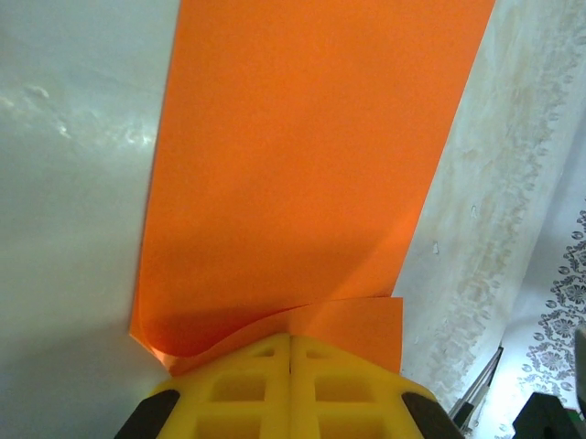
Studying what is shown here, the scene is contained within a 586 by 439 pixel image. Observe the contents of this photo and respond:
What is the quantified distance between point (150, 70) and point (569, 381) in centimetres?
75.2

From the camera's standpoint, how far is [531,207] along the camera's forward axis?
38.3 cm

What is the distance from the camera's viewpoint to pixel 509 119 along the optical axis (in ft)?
0.672

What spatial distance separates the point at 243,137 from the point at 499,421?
77.7cm

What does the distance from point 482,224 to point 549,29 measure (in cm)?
12.3

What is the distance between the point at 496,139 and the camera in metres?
0.197

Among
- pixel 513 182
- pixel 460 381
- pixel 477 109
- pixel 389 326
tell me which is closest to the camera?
pixel 389 326

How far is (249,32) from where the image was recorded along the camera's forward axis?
59 millimetres

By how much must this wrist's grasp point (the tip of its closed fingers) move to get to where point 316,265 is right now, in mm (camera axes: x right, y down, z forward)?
(7, -23, 0)

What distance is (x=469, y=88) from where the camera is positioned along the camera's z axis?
142 mm

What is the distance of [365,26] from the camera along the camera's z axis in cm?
8.0

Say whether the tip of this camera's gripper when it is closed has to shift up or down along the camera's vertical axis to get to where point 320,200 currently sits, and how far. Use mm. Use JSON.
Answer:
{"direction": "up", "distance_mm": 40}

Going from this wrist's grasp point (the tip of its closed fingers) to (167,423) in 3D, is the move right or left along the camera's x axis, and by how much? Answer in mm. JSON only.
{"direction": "left", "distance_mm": 19}

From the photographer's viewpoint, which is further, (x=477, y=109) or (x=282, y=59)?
(x=477, y=109)

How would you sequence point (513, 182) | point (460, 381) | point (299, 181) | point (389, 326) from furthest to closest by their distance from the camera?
point (460, 381)
point (513, 182)
point (389, 326)
point (299, 181)

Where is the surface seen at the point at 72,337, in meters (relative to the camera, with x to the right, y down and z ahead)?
(-0.031, 0.017, 0.052)

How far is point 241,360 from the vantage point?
76 mm

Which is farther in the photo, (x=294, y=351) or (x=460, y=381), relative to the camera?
(x=460, y=381)

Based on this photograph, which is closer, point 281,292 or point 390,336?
point 281,292

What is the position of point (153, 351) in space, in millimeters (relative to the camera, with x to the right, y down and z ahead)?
(-24, 23, 64)

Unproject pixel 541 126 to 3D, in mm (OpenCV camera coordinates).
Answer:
(206, -78, 288)

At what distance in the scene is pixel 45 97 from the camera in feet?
0.137

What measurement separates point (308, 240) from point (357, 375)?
3.2 cm

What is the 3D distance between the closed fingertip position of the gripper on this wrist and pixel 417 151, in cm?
7.6

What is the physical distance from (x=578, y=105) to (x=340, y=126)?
505mm

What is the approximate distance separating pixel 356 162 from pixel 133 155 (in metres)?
0.059

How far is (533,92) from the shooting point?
23.2 centimetres
